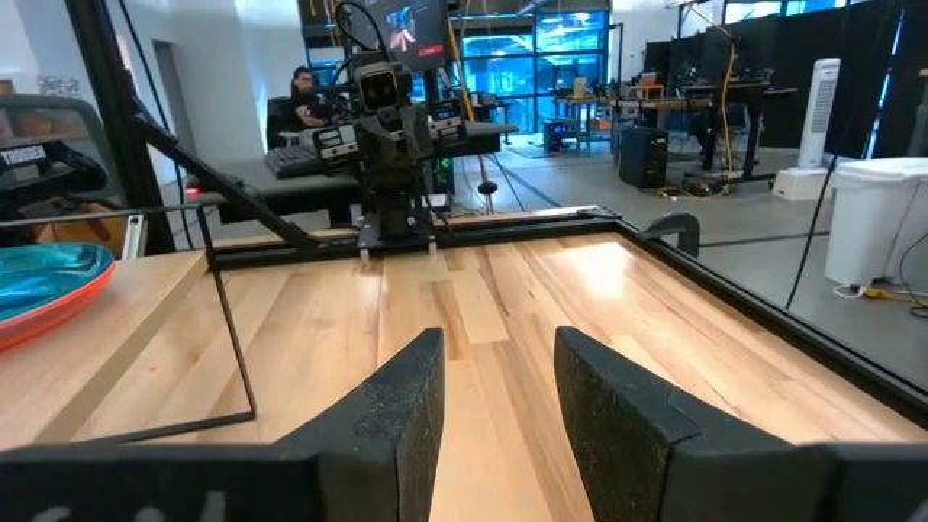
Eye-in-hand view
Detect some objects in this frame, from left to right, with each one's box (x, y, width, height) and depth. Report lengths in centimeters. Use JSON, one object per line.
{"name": "computer monitor", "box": [352, 0, 96, 71], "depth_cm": 115.0}
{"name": "black computer tower", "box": [542, 120, 24, 32], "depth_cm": 606.2}
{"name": "black computer tower", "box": [619, 126, 48, 62], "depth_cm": 475.8}
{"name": "computer monitor", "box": [644, 41, 27, 43], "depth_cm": 540.2}
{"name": "computer monitor", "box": [667, 33, 39, 60], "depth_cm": 507.2}
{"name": "black desk", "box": [684, 83, 114, 100], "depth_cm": 431.8}
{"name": "computer monitor", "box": [699, 14, 80, 69], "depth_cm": 429.4}
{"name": "white tower fan", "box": [773, 58, 68, 142], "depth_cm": 410.5}
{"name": "white trash bin", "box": [825, 158, 103, 129], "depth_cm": 237.4}

